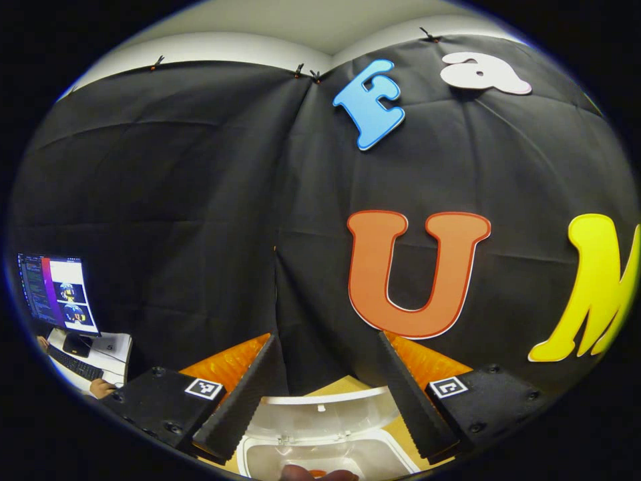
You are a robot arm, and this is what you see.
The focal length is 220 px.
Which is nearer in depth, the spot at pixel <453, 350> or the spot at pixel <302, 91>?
the spot at pixel <453, 350>
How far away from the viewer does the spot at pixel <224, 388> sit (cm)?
6.3 cm
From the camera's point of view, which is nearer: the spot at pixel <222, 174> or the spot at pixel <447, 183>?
the spot at pixel <447, 183>
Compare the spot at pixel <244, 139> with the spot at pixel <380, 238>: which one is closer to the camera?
the spot at pixel <380, 238>
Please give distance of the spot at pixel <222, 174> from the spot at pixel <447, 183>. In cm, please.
60.2 cm
